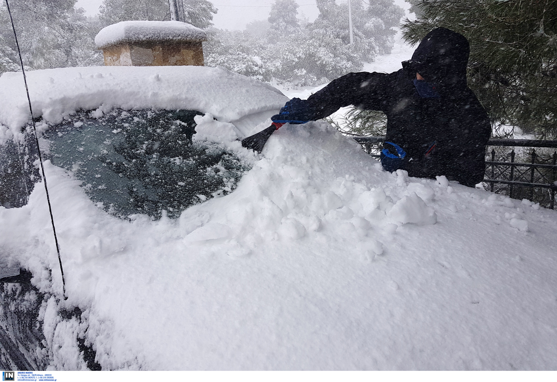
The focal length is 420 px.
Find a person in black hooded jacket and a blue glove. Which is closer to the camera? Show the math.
Person in black hooded jacket: pixel (415, 111), depth ≈ 220.9 cm
Blue glove: pixel (293, 113), depth ≈ 193.2 cm
Comparison: 193.2 < 220.9
Answer: blue glove
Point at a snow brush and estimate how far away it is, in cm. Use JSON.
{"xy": [260, 138], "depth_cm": 183.1}
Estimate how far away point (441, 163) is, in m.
2.207
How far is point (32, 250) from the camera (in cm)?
149.2
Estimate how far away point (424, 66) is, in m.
2.151
